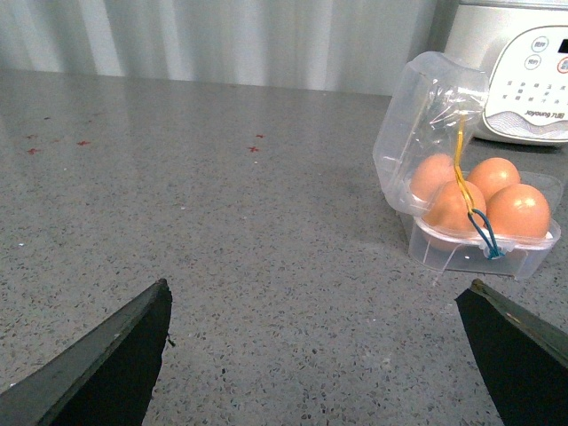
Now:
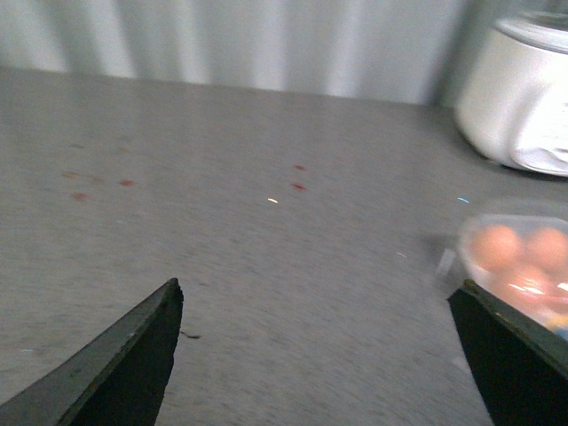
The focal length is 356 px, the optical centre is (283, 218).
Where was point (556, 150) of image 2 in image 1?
[526, 113]
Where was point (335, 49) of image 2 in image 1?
[314, 42]
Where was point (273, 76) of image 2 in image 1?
[255, 71]
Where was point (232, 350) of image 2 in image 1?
[137, 268]
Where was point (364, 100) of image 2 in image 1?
[346, 94]
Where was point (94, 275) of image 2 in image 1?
[21, 208]
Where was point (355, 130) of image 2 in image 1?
[330, 113]
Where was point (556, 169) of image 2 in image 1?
[531, 136]
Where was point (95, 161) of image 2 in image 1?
[62, 131]
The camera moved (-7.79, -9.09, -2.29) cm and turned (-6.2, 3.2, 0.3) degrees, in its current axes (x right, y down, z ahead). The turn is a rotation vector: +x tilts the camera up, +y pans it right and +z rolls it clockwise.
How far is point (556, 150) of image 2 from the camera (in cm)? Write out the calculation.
Match in image 1: (526, 113)
Lens distortion: small
With the camera's turn undone = (526, 113) rotated by (6.2, -3.2, -0.3) degrees = (506, 73)
Disparity in y = 73 - 150 = -77 px
Pixels from centre = 73 - 218 = -145 px
Depth = (focal length * move down - pixels from centre * move ahead) / disparity = (356 * (-9.09) - (-145) * (-2.29)) / (-77) = (-3236.04 - 332.05) / (-77) = -3568.09 / (-77) = 46.3 cm
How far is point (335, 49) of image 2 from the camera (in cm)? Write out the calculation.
Match in image 1: (314, 42)
Lens distortion: small
With the camera's turn undone = (314, 42) rotated by (6.2, -3.2, -0.3) degrees = (294, -8)
Disparity in y = -8 - 49 = -57 px
Pixels from centre = -8 - 218 = -226 px
Depth = (focal length * move down - pixels from centre * move ahead) / disparity = (356 * (-9.09) - (-226) * (-2.29)) / (-57) = (-3236.04 - 517.54) / (-57) = -3753.58 / (-57) = 65.9 cm
